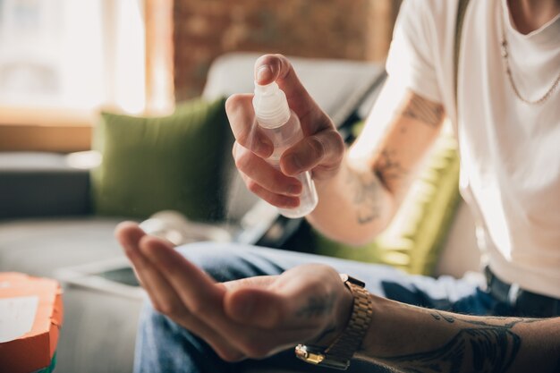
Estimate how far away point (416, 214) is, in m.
1.120
